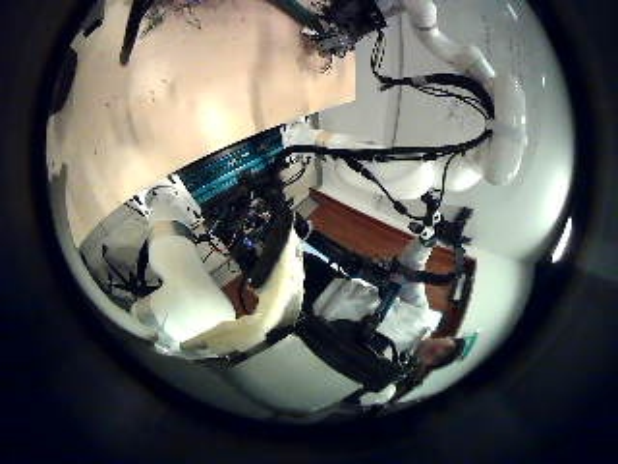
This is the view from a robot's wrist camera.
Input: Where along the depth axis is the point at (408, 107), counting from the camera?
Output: 89.6 cm
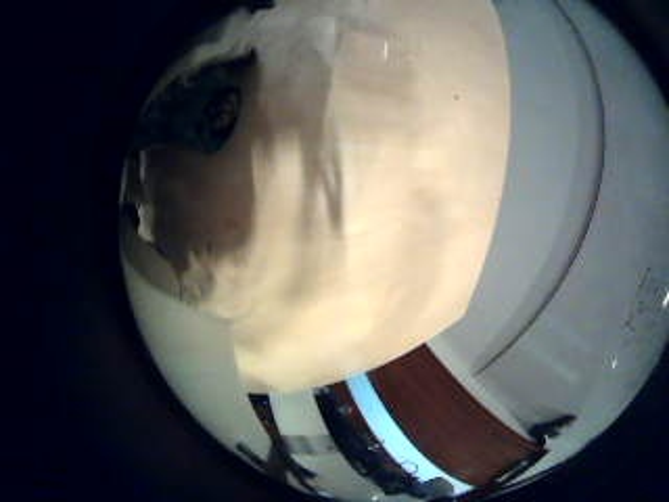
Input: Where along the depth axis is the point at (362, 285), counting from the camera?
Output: 11.2 cm
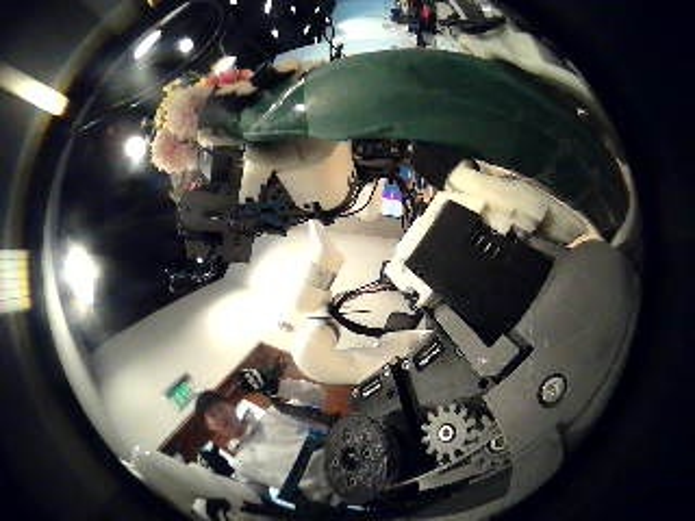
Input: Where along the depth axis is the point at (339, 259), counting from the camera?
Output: 36.3 cm
